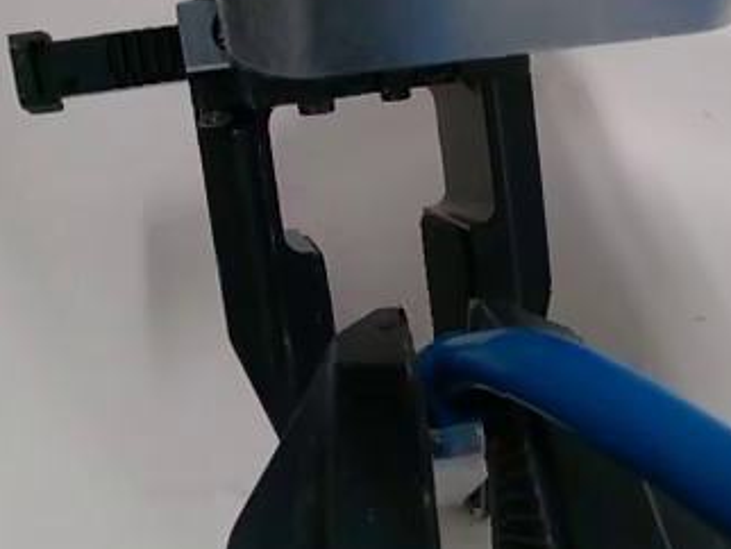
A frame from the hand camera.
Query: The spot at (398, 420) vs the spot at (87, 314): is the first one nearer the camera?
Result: Yes
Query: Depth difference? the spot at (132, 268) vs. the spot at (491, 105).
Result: 5.7 cm
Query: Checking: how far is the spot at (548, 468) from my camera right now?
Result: 6.7 cm
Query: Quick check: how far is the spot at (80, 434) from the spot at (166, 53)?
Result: 7.4 cm
